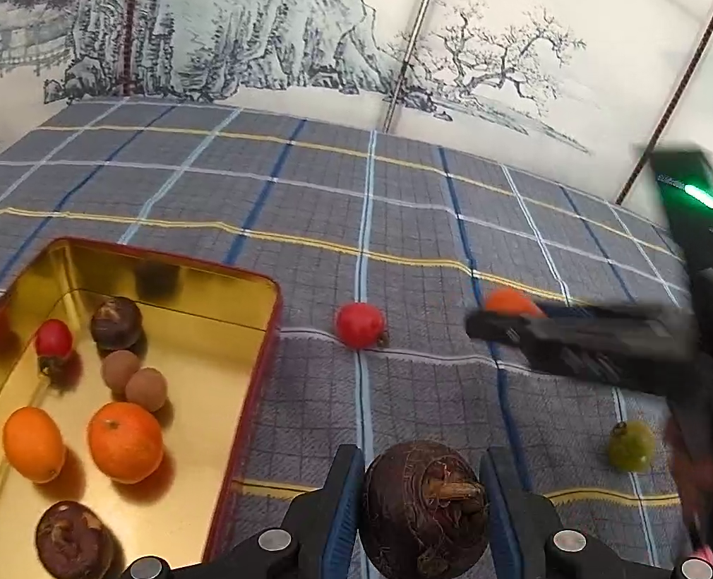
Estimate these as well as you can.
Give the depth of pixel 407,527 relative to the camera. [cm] Pixel 407,527 appears at a camera distance of 9.3 centimeters.
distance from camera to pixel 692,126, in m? Pixel 692,126 appears at a camera distance of 0.631 meters.
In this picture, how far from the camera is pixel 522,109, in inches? From where the picture was taken, pixel 522,109 is about 27.3 inches away.
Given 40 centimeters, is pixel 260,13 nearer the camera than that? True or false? False
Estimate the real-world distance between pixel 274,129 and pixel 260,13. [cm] The segment joining pixel 274,129 and pixel 260,13 has a length of 24.8 centimeters.
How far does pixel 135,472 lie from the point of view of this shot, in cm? Pixel 135,472 lies at roughly 17.6 centimeters from the camera.
